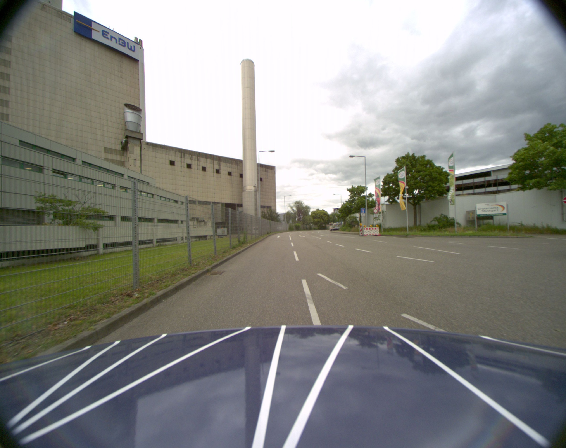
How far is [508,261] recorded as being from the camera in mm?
7276

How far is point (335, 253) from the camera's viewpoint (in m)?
10.9

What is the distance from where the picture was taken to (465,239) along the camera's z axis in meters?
15.7

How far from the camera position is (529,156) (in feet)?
54.8

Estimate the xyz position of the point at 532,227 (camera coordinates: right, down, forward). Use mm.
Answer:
(22787, 147, 18231)

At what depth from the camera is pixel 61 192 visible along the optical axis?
63.8 ft

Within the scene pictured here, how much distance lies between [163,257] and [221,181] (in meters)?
67.7

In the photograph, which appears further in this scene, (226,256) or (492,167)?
(492,167)

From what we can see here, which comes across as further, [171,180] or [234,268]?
[171,180]

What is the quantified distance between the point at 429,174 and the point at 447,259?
22162 mm

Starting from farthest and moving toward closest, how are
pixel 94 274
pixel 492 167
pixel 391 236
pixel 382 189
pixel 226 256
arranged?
1. pixel 492 167
2. pixel 382 189
3. pixel 391 236
4. pixel 226 256
5. pixel 94 274

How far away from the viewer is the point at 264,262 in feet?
29.7

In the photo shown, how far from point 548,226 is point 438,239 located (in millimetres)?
12032

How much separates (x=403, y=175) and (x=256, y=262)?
74.1 feet

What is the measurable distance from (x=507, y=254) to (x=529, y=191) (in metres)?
19.5

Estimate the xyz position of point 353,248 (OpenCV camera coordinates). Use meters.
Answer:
(4.42, 1.39, 12.60)

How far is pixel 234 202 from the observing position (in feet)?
252

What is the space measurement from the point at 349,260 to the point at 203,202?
223ft

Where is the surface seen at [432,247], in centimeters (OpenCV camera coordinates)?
(879, 124, 1180)

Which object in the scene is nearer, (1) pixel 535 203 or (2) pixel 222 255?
(2) pixel 222 255

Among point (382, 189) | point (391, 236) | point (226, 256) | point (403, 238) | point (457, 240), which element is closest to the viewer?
point (226, 256)

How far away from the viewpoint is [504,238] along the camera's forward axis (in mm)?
15395

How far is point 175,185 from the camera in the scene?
2456 inches
